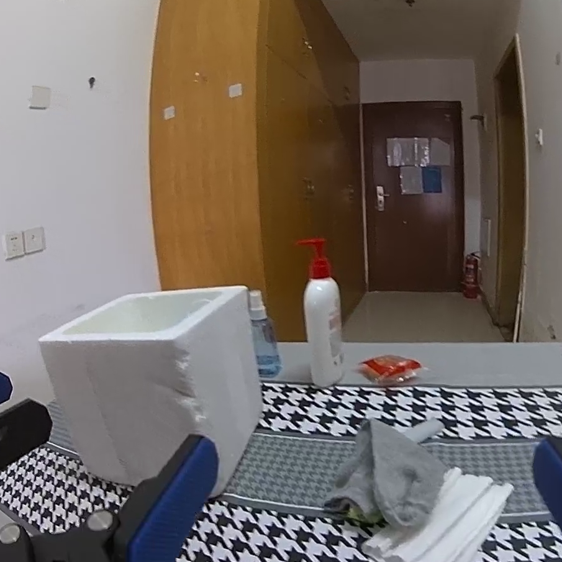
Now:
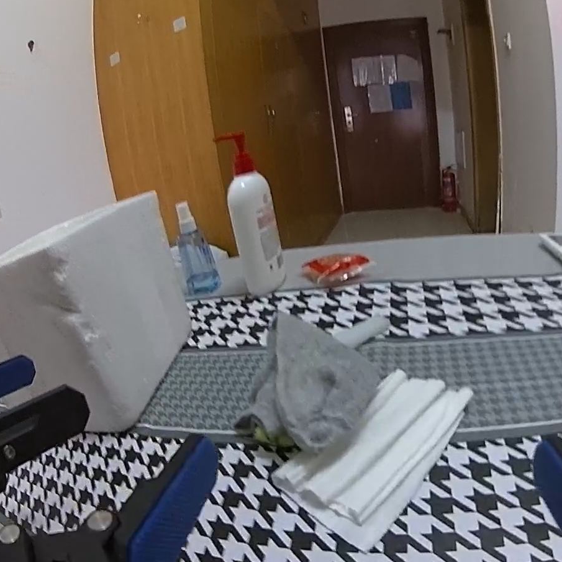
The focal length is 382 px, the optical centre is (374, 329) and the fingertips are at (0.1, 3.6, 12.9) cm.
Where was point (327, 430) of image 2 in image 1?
[413, 513]
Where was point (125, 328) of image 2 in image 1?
[221, 410]
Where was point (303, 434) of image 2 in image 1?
[395, 515]
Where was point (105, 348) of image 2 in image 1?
[209, 428]
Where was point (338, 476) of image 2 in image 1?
[417, 546]
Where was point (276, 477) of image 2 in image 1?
[367, 546]
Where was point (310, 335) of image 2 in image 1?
[396, 440]
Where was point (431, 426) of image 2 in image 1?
[483, 511]
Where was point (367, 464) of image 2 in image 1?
[437, 538]
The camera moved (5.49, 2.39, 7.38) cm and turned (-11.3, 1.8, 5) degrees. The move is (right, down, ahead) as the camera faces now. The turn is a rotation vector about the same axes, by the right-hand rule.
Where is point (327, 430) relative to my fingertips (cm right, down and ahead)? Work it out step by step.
In image 1: (413, 513)
Lens distortion: too large to triangulate
Depth by eye ≈ 20.3 cm
Right of the camera ≈ -2.6 cm
Down from the camera ≈ 5.5 cm
From the fingertips = (right, down, depth) − fingertips = (-2.6, 5.5, 20.3) − (0.1, 3.6, 12.9) = (-2.7, 1.9, 7.4) cm
Between the fingers? no
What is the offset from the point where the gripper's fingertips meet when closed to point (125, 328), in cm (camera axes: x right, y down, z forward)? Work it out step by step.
In image 1: (221, 410)
Lens distortion: too large to triangulate
Depth by eye ≈ 26.3 cm
Right of the camera ≈ -20.3 cm
Down from the camera ≈ -0.1 cm
From the fingertips = (right, down, depth) − fingertips = (-20.3, -0.1, 26.3) − (0.1, 3.6, 12.9) = (-20.4, -3.7, 13.4) cm
Between the fingers? no
